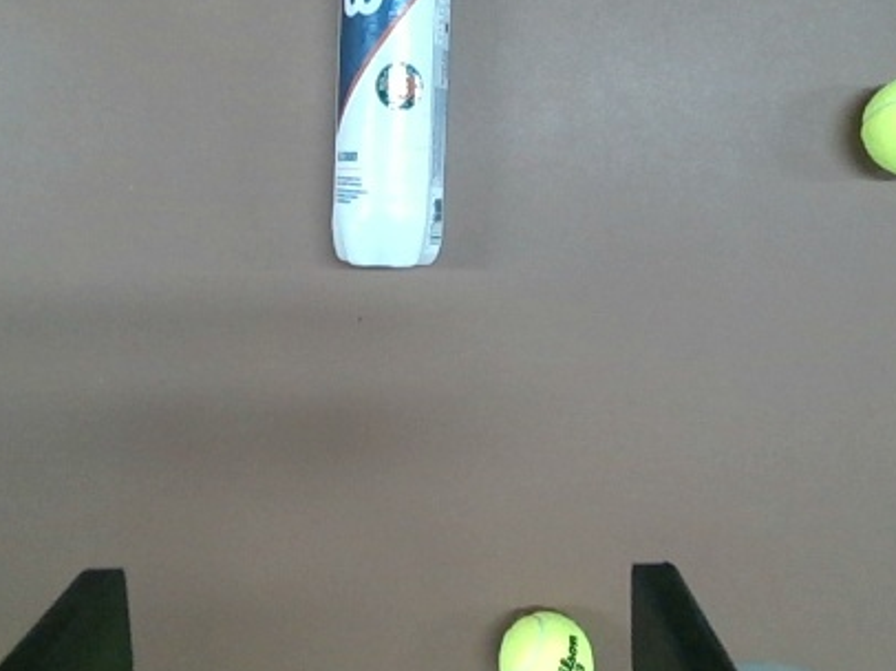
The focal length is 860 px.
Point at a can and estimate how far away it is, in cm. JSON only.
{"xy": [396, 5], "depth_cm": 53.1}
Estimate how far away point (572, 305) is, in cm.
61.9
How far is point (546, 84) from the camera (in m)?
0.60
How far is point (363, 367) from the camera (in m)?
0.63
